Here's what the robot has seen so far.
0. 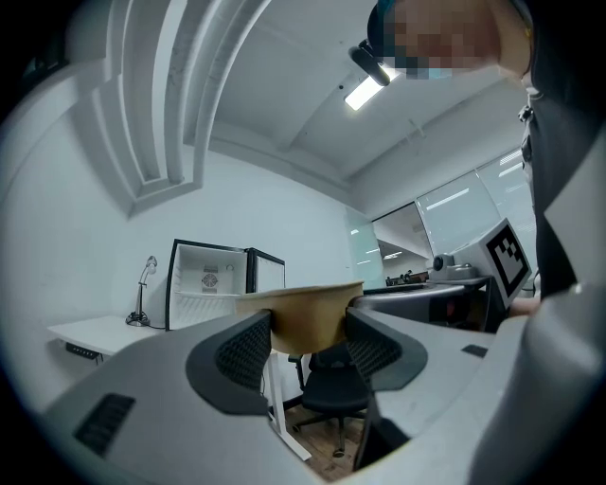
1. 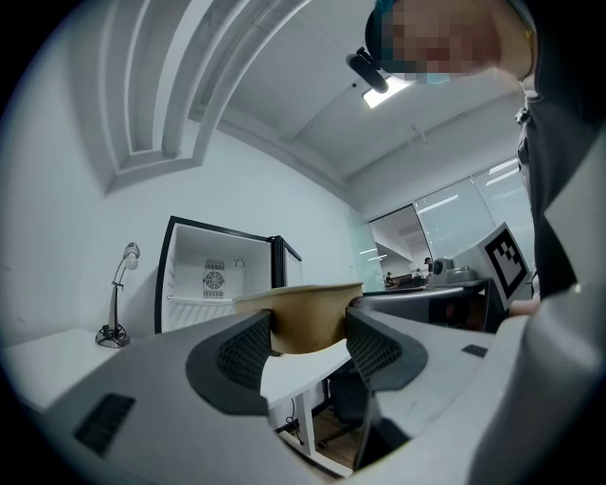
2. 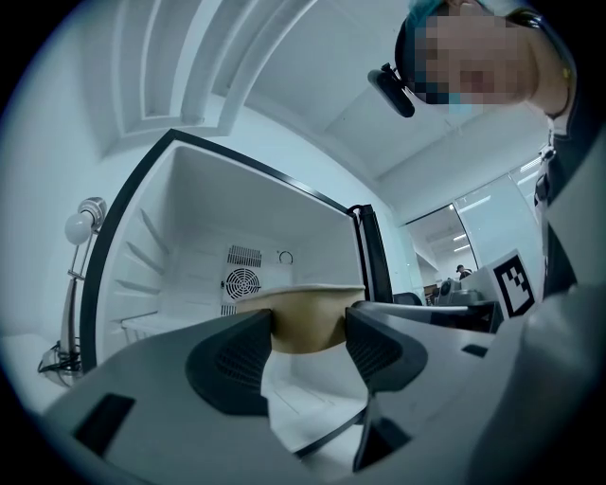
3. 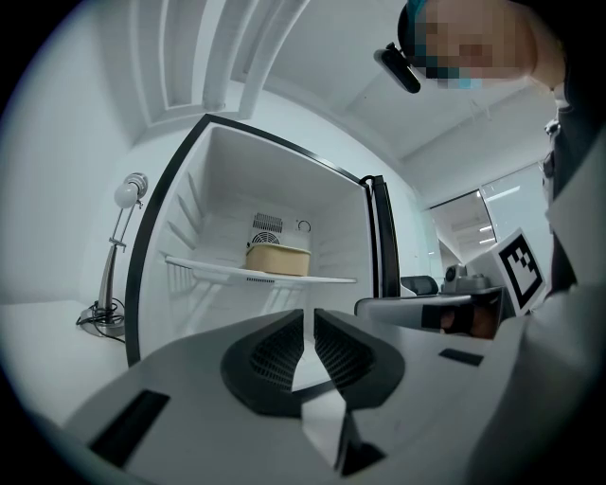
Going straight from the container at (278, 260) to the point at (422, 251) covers 1.9 m.
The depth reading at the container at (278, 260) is 0.2 m.
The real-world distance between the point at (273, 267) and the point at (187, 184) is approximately 0.2 m.
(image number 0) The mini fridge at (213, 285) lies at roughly 0.8 m from the camera.
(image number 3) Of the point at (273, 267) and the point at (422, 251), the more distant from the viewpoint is the point at (422, 251).
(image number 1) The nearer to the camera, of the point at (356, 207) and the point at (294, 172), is the point at (294, 172).
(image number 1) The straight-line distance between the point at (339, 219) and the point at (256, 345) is 2.0 m.
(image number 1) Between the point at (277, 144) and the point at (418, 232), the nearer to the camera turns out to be the point at (277, 144).
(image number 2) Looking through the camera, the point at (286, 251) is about 0.4 m away.
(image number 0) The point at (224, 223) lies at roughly 1.1 m from the camera.
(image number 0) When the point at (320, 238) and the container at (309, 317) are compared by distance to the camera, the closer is the container at (309, 317).
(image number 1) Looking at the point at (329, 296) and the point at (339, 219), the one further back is the point at (339, 219).
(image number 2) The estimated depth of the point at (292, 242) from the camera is 0.4 m.
